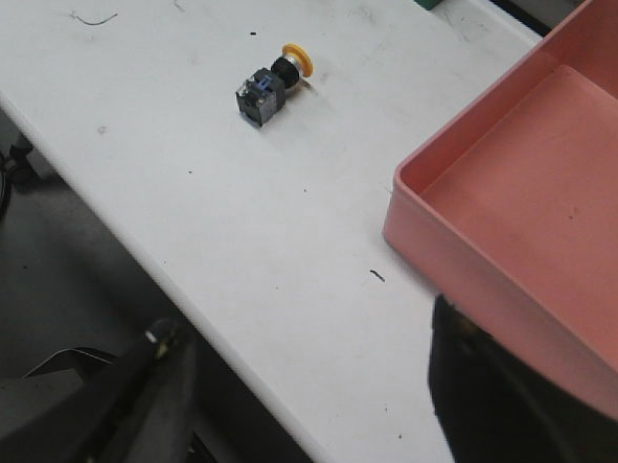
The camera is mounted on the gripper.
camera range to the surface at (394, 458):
38.2 cm
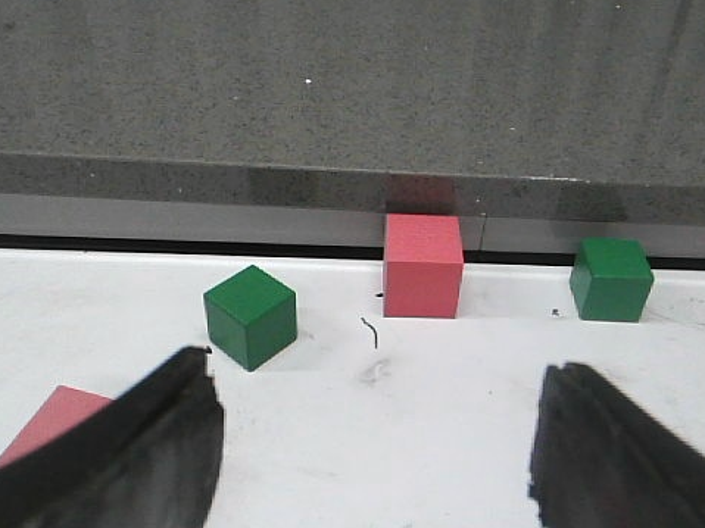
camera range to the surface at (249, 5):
82.7 cm
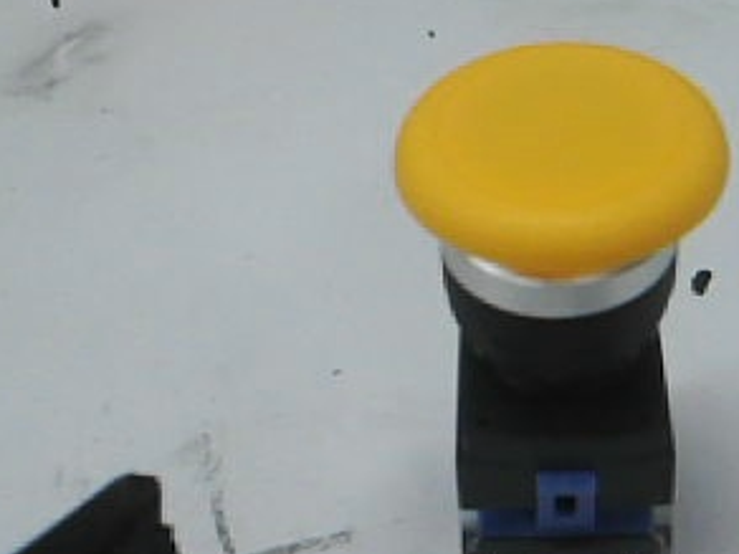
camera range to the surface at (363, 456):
20.2 cm
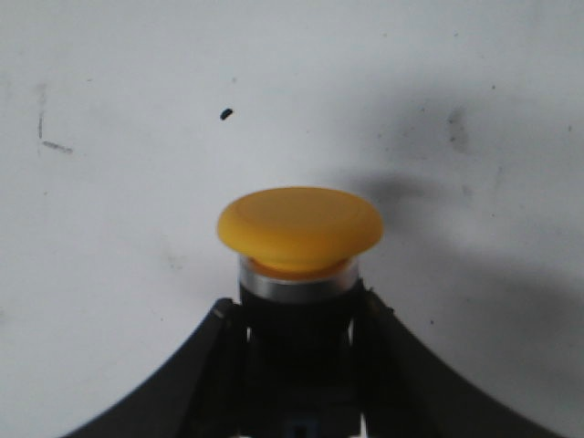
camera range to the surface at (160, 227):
20.7 cm
